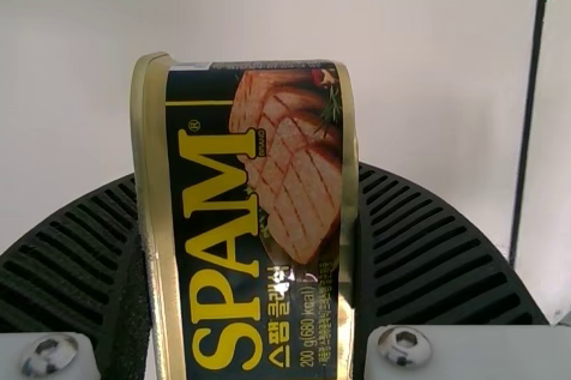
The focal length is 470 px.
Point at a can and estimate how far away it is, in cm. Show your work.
Position in the image: (245, 145)
Edges: (142, 238), (355, 220)
Apparent size = sqrt((355 - 142)^2 + (238 - 220)^2) = 214 px
Real size ≈ 4.7 cm
Depth = focal length * real size / apparent size = 470 * 4.7 / 214 = 10.3 cm
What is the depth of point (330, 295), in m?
0.11
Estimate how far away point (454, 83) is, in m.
0.45
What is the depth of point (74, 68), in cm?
22.0
